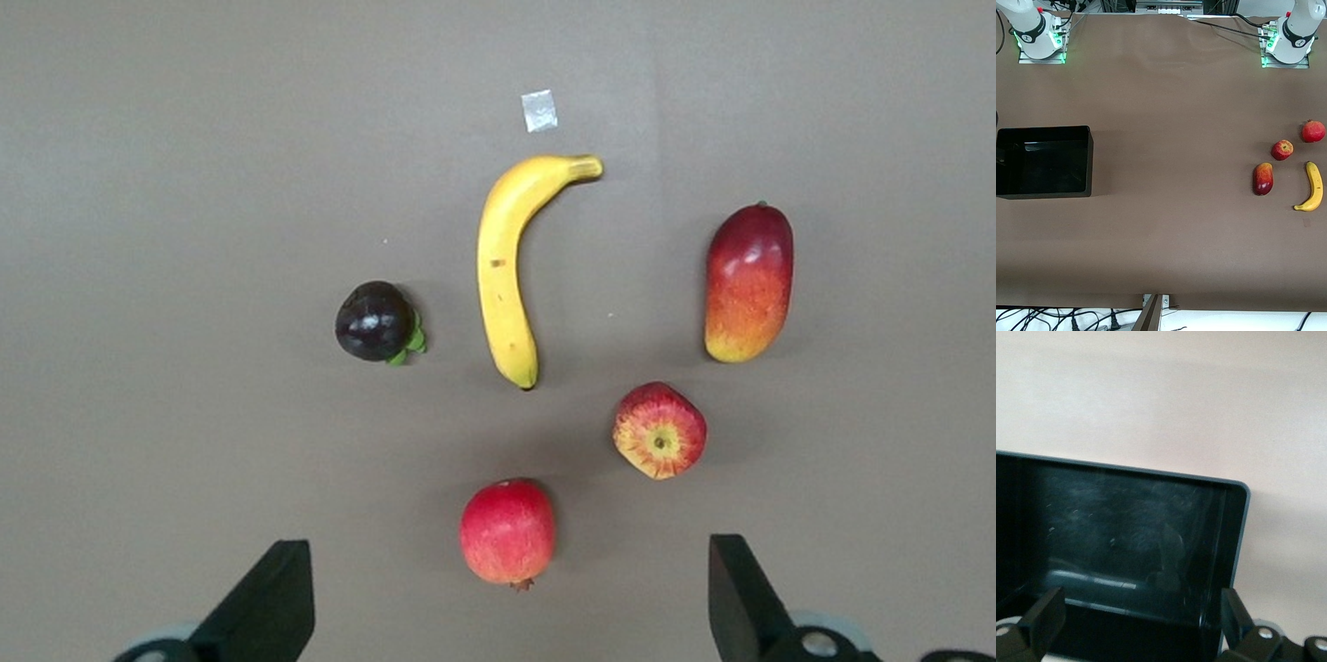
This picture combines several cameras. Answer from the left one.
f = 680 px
Fingertips to the small pale tag at [538, 111]: how far? Tell me briefly.
42.2 cm from the fingertips.
